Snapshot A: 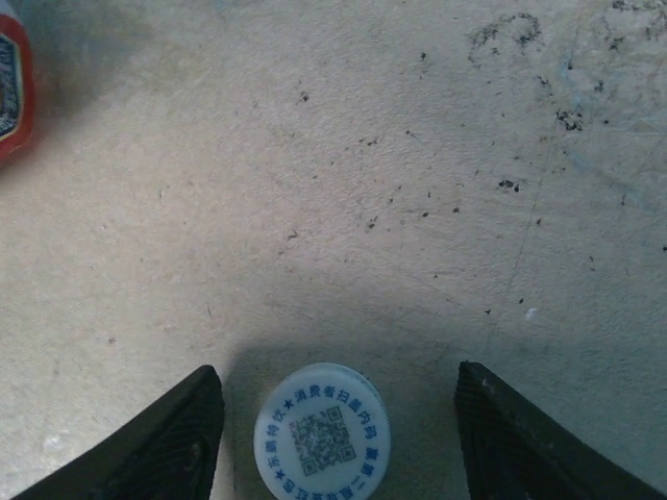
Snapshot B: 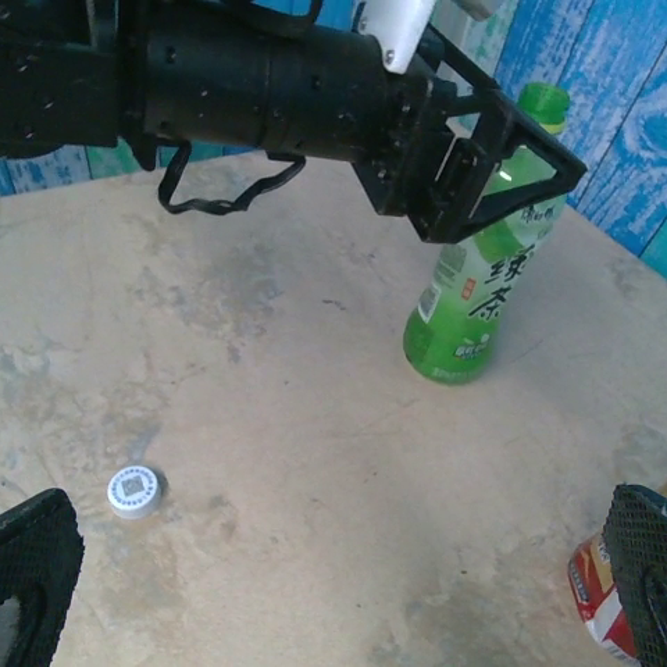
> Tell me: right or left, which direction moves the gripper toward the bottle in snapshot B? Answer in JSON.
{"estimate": "right"}
